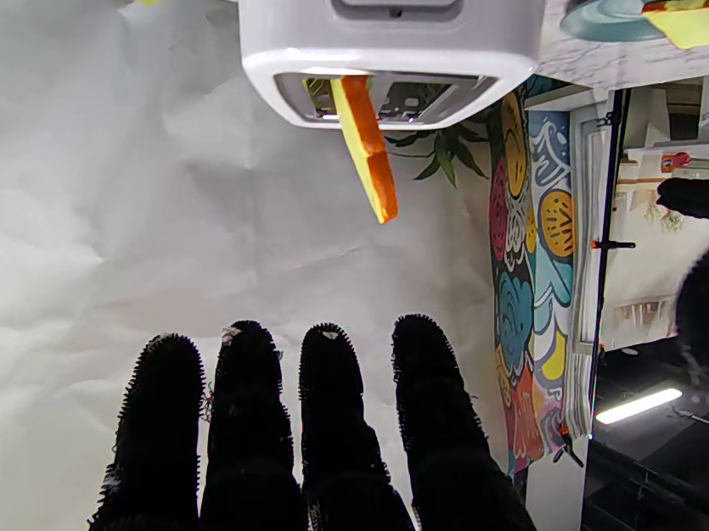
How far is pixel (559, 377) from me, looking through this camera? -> Around 133 centimetres.
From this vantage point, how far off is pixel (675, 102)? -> It's roughly 222 centimetres from the lens.
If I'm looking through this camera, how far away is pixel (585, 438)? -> I'd say 143 centimetres.
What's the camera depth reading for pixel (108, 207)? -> That's 78 centimetres.
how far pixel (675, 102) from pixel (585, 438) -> ~177 centimetres
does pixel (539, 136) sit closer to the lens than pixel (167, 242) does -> No
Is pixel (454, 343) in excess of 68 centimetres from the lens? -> Yes
